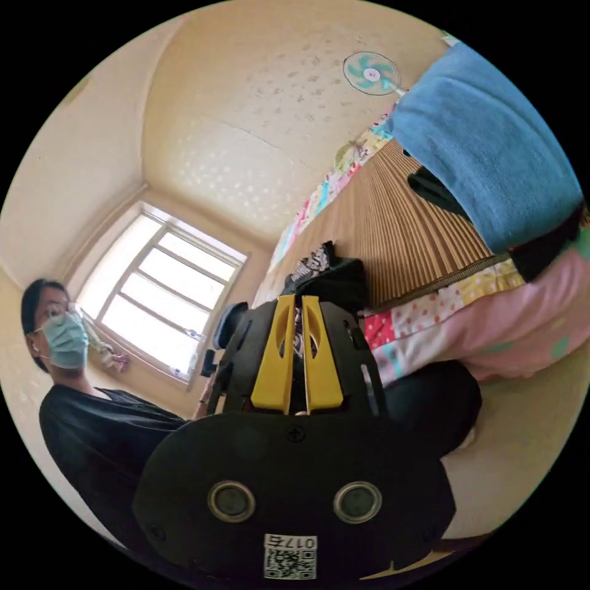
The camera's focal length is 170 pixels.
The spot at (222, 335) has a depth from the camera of 1.28 m.
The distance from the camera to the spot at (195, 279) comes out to 2.39 m.
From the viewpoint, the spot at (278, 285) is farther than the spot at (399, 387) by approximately 1.01 m.
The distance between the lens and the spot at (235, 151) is 1.55 m.
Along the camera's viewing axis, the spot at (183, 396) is 1.66 m out.
